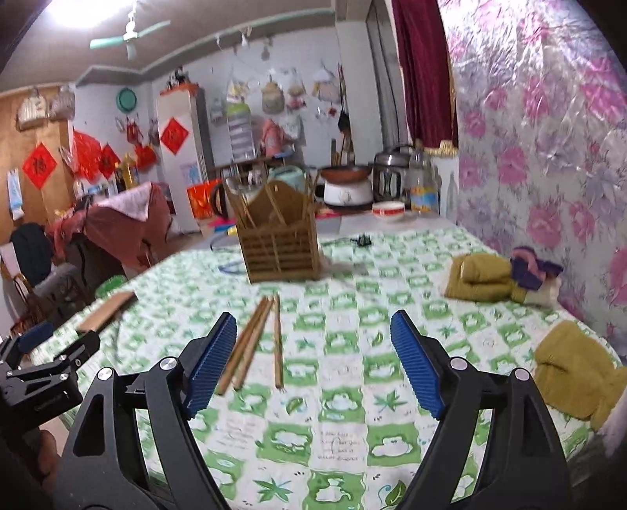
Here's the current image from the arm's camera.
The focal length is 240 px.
Does this frame include the wooden holder? Return a boolean.
true

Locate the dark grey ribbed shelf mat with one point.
The camera can't see the dark grey ribbed shelf mat from here.

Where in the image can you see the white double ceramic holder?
This image doesn't seem to have a white double ceramic holder in it.

Tell me the distance from the viewpoint to the loose chopsticks @ (252, 341). Roughly is fine.
12 in

